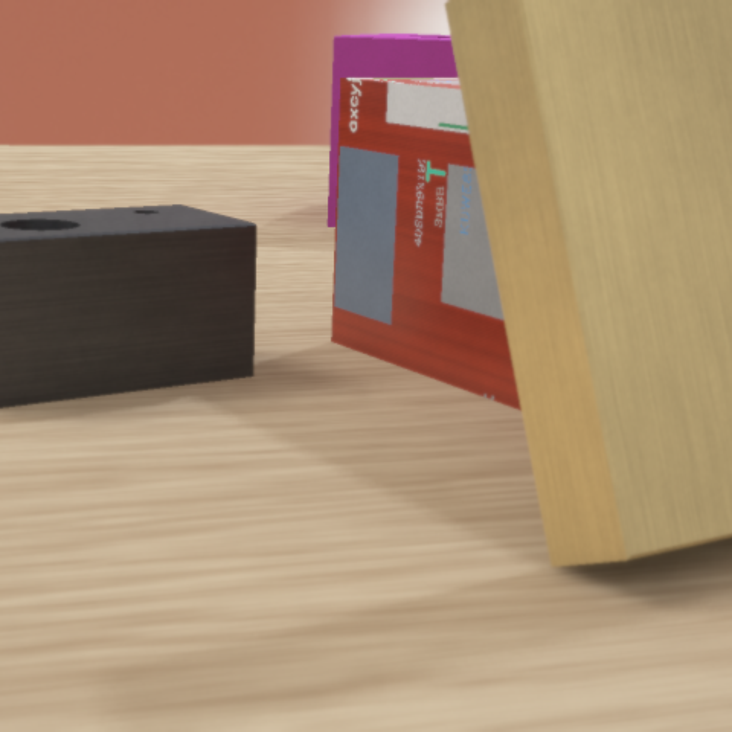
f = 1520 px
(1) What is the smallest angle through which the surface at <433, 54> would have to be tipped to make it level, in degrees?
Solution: 90 degrees
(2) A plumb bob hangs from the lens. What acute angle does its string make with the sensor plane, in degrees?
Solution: 13 degrees
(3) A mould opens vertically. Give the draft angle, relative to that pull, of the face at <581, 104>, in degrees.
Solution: 22 degrees
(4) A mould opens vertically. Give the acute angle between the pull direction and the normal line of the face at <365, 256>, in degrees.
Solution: 90 degrees
